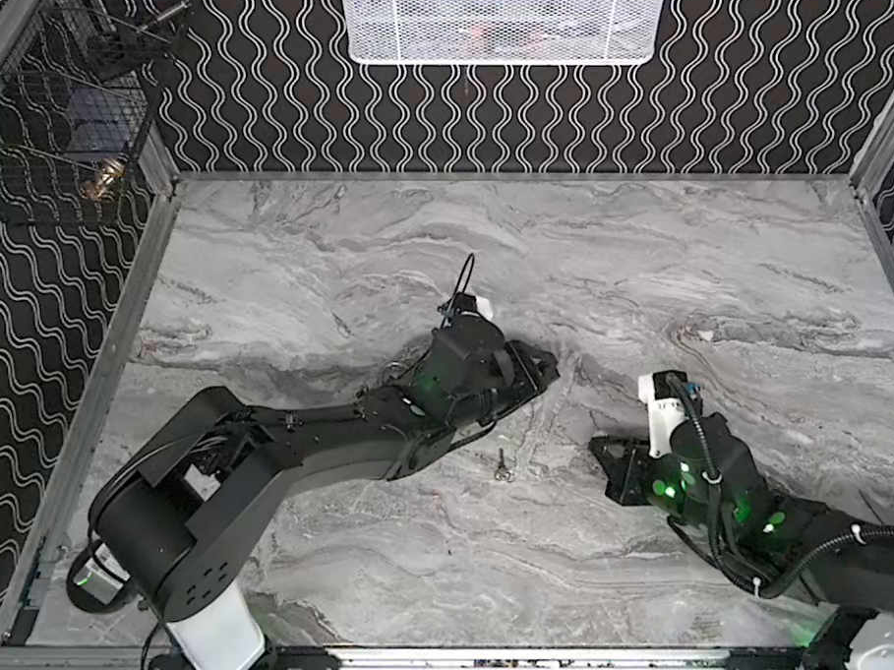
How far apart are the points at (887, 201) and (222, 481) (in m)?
1.151
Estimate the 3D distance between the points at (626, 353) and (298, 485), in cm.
59.9
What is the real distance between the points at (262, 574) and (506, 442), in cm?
32.5
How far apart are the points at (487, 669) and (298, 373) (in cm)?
43.5
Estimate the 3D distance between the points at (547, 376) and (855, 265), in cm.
57.8
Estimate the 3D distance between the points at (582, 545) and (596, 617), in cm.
7.8
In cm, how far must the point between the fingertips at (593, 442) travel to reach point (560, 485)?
8.1
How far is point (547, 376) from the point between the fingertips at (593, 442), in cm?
10.1
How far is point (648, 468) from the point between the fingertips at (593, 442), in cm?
10.7
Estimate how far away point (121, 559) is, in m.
0.469
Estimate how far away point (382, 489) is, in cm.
89.8
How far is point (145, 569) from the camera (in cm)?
45.8
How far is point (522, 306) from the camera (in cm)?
106.8
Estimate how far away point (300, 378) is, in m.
0.995
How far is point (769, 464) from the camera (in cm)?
91.9
